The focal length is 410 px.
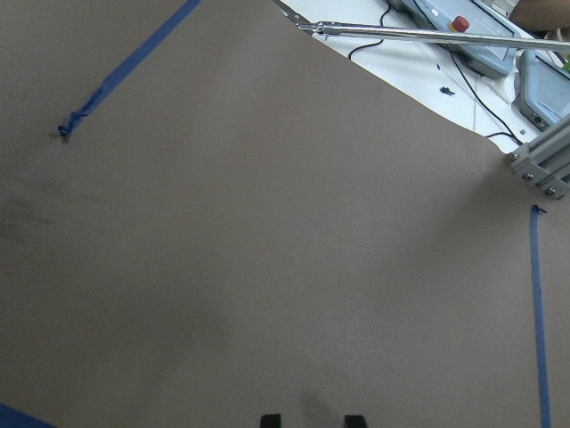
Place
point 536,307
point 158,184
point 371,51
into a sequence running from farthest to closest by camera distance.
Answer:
point 371,51, point 536,307, point 158,184

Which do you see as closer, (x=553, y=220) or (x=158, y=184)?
(x=158, y=184)

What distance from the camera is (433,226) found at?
36.2cm

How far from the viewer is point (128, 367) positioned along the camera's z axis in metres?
0.216

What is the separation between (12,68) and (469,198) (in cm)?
39.2

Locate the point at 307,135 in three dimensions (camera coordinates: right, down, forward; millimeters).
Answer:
(19, -69, 357)

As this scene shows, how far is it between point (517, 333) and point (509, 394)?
55mm

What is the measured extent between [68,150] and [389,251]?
0.788 ft

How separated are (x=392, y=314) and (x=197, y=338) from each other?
0.142 metres

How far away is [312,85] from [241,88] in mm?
76

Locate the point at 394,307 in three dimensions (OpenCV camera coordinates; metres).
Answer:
(0.080, 0.066, 0.303)

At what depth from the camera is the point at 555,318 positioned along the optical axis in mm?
366

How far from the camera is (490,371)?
12.14 inches

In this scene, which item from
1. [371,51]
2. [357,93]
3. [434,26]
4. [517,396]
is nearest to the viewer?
[517,396]

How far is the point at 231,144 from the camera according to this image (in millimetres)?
318

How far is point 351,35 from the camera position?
62.2cm

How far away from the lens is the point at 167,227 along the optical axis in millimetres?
263

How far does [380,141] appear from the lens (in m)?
0.393

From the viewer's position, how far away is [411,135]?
0.416m

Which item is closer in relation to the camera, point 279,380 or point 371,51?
point 279,380

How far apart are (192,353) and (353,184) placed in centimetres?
19.1

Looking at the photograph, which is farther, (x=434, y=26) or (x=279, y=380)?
(x=434, y=26)

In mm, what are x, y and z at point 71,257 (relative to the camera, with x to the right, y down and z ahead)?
(-120, 23, 232)
